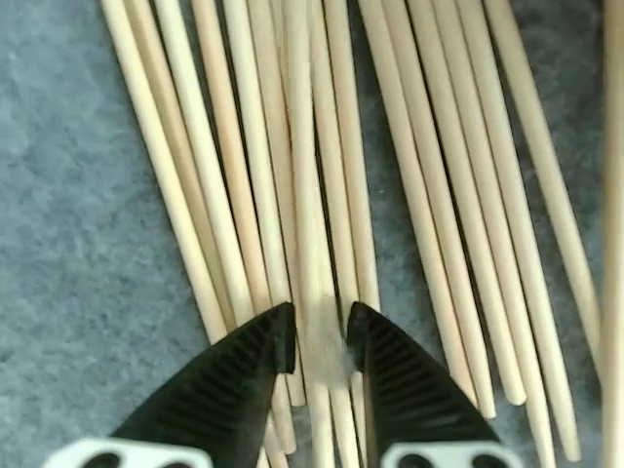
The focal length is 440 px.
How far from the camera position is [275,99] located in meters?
0.116

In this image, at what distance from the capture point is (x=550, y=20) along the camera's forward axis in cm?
11.7

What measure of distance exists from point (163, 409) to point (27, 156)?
0.082 meters

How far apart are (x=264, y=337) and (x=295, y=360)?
25 millimetres

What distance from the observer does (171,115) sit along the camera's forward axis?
0.115 meters

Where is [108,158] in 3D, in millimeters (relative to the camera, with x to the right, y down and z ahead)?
(-59, -21, 121)

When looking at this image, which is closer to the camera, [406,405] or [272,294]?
[406,405]

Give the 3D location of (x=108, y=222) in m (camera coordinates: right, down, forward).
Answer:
(-0.060, -0.003, 0.124)

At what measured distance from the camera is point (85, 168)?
121 millimetres

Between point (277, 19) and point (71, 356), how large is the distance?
11.2 centimetres

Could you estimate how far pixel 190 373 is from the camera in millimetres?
94

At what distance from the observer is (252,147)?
0.117 metres

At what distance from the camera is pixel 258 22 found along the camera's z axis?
0.370ft

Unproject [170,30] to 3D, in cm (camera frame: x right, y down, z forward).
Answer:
(-3.9, -5.2, 11.1)

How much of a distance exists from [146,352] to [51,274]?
0.035 metres

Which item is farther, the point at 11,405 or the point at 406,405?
the point at 11,405

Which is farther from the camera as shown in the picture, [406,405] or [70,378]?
[70,378]

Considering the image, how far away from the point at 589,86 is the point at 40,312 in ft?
0.548

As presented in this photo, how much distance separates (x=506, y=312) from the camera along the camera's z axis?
0.128 metres

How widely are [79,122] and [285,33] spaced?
0.198 ft

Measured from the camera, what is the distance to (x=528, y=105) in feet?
0.382
